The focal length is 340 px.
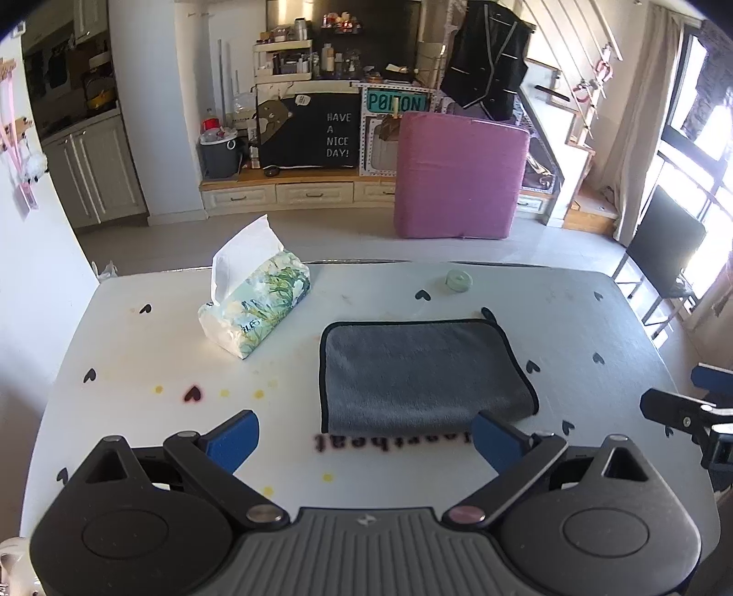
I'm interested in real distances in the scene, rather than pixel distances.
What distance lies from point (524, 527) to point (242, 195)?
7.307 feet

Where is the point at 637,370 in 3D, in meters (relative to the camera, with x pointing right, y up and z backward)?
(0.531, -0.071, -0.506)

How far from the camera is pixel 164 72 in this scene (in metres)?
1.20

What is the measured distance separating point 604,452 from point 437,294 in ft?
1.75

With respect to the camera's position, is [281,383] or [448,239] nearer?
[281,383]

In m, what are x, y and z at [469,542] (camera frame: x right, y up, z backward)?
(0.019, -0.038, -0.052)

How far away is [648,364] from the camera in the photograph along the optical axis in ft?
1.69

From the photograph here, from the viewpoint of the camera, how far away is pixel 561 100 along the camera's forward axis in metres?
1.47

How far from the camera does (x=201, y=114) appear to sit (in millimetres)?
1651

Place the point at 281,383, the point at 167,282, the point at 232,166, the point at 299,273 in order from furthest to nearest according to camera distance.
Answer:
1. the point at 232,166
2. the point at 167,282
3. the point at 299,273
4. the point at 281,383

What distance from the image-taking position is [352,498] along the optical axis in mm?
371

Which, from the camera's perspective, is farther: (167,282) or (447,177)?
(447,177)

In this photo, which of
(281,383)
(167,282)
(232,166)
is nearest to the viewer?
(281,383)

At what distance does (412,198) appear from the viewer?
1746 millimetres

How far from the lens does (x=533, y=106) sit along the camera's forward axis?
5.014 ft

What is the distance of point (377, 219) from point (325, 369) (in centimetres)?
175.1

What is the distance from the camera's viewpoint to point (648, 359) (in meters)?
0.53

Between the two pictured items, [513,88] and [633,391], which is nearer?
[633,391]

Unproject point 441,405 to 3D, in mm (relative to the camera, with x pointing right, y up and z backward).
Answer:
(102, -96, -441)

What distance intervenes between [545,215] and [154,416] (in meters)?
2.64

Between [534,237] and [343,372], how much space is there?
7.076 ft

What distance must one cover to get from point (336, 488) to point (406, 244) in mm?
1696

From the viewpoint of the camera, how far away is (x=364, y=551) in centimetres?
5.1
